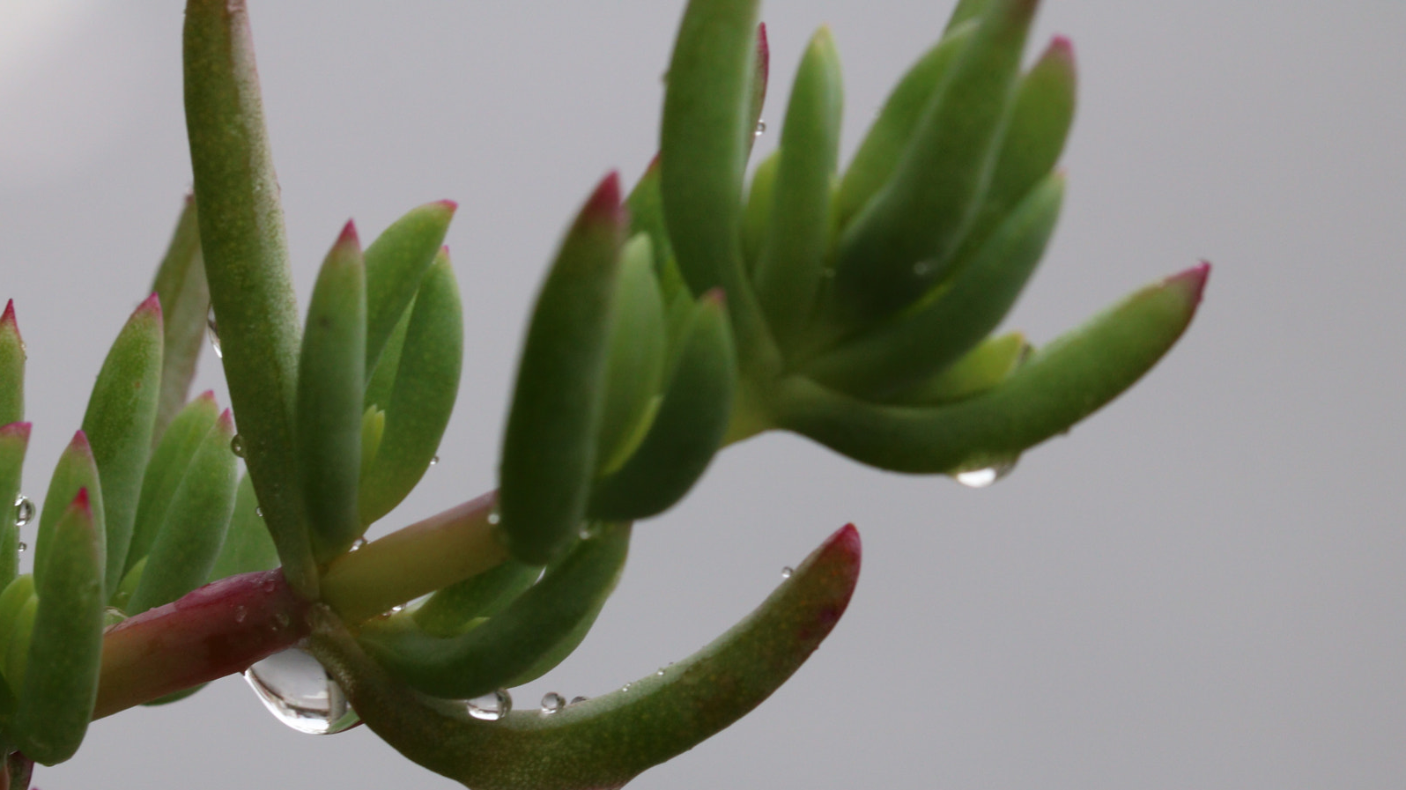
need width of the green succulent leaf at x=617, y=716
0.3 centimeters.
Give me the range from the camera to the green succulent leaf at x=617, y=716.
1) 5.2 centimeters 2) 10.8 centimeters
2)
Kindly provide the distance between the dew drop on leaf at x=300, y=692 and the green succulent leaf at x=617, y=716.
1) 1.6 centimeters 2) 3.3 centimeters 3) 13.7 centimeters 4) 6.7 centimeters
1)
